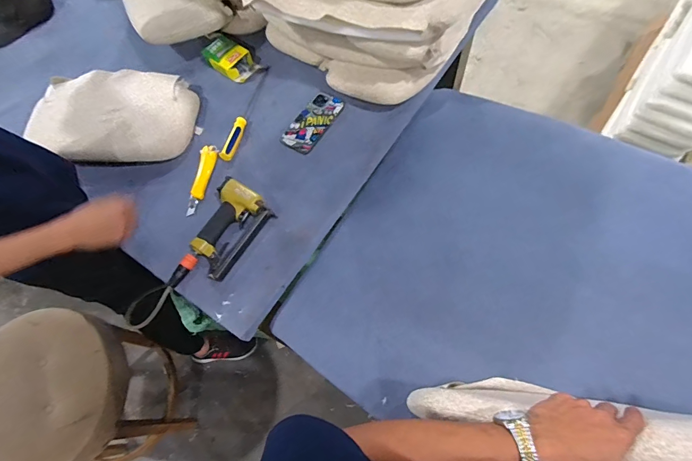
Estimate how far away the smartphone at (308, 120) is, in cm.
84.6
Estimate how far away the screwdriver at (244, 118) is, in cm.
87.8
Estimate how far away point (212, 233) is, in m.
0.748
